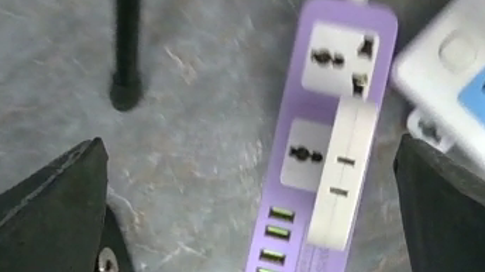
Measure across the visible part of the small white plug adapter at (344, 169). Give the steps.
True size ~ 6.2 cm
Endpoints: (326, 247), (361, 100)
Size in pixels = sqrt((361 - 326)**2 + (247 - 100)**2) = 151 px
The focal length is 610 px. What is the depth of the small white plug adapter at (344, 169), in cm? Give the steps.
Distance from the camera = focal length * true size / size in pixels = 610 * 6.2 / 151 = 25.0 cm
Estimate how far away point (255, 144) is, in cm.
33.9
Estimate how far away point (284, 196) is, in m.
0.30
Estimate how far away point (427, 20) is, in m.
0.33
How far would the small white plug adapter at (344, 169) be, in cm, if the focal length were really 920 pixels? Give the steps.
Distance from the camera = focal length * true size / size in pixels = 920 * 6.2 / 151 = 37.8 cm
